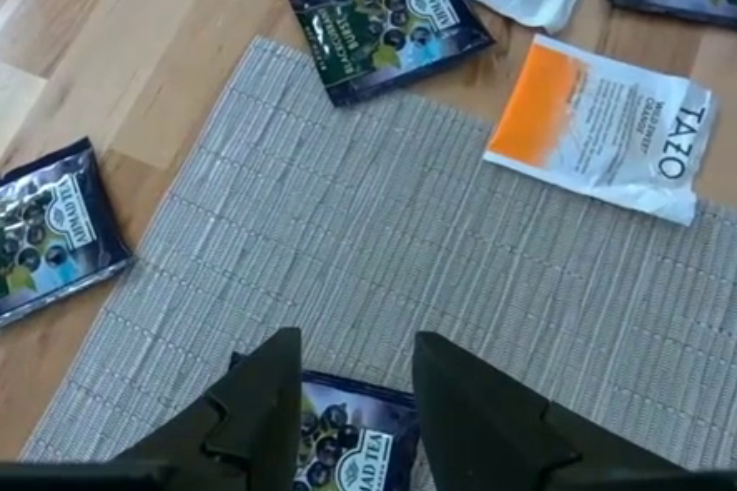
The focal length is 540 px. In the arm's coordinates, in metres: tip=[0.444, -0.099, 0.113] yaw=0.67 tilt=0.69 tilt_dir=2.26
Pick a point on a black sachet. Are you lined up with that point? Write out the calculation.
Black sachet: at (346, 463)
Going straight down, the gripper lands at: (351, 402)
Offset right in the image ~ -0.002 m
Offset up in the image ~ -0.022 m
Image right, in the arm's axes = (cos(yaw), sin(yaw)) = (cos(0.67), sin(0.67)) = (0.784, 0.621)
Image up, in the arm's axes = (-sin(yaw), cos(yaw)) = (-0.621, 0.784)
Move = offset right * image right + offset up * image up = -0.002 * (0.784, 0.621) + (-0.022) * (-0.621, 0.784) = (0.012, -0.018) m
New position = tip + move = (0.444, -0.099) + (0.012, -0.018) = (0.456, -0.117) m
Distance to move = sqrt(0.012**2 + (-0.018)**2) = 0.022 m
Lined up (within 0.02 m)? 0.022 >= 0.02, so no
